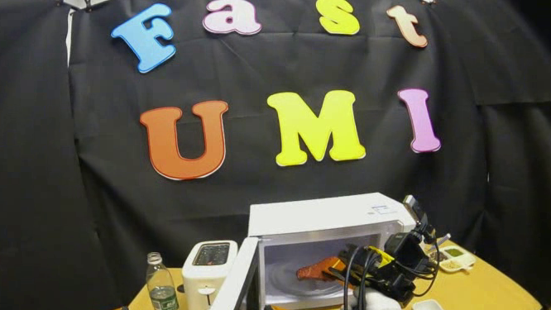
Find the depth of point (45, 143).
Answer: Around 58.3 cm.
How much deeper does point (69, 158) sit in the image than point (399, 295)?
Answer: Around 36.0 cm.
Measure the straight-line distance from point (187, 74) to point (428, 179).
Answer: Around 104.6 cm.
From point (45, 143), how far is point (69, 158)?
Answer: Around 10.6 cm.
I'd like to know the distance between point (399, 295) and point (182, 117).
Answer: Around 83.5 cm.
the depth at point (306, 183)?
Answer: Around 93.6 cm.
